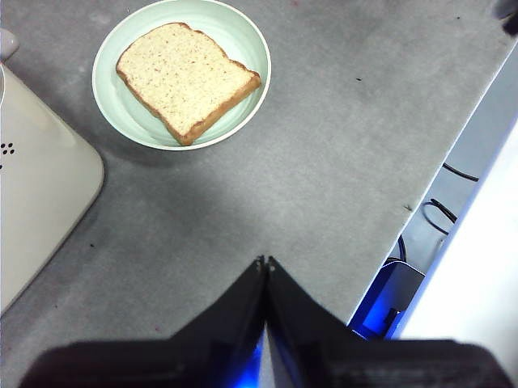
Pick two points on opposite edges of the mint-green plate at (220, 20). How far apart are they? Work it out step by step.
True size ≈ 19.2 cm
Opposite edges: (92, 75), (269, 75)
Apparent size = 269 − 92 = 177 px
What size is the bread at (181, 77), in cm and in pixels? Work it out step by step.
True size ≈ 10.8 cm
Opposite edges: (148, 109), (216, 44)
Apparent size = √((216 − 148)² + (109 − 44)²) = 94 px
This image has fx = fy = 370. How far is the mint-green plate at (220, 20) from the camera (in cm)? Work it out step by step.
Distance = focal length × true size ÷ apparent size = 370 × 19.2 ÷ 177 = 40.1 cm
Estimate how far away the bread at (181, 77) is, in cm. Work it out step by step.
Distance = focal length × true size ÷ apparent size = 370 × 10.8 ÷ 94 = 42.5 cm
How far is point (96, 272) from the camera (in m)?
0.376
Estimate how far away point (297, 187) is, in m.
0.393
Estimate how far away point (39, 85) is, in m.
0.439
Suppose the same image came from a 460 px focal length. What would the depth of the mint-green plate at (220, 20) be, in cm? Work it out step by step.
Distance = focal length × true size ÷ apparent size = 460 × 19.2 ÷ 177 = 49.9 cm
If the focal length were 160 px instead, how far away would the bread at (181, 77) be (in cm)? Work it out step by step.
Distance = focal length × true size ÷ apparent size = 160 × 10.8 ÷ 94 = 18.4 cm
